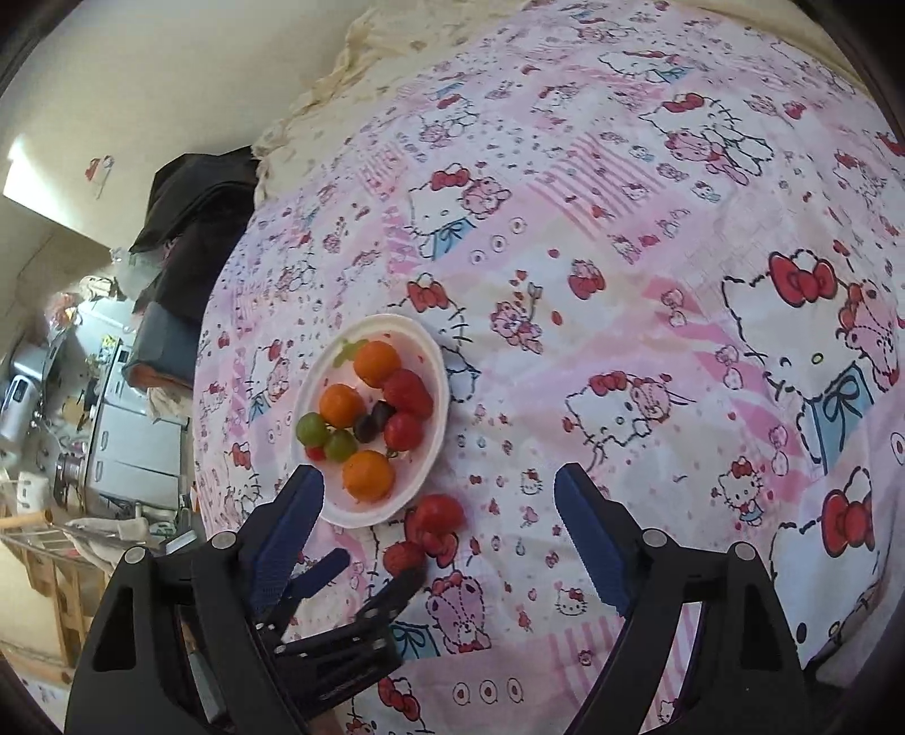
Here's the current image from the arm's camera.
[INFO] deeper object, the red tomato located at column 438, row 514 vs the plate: the plate
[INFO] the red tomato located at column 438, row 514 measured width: 34 mm
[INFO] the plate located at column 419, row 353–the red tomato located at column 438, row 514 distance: 140 mm
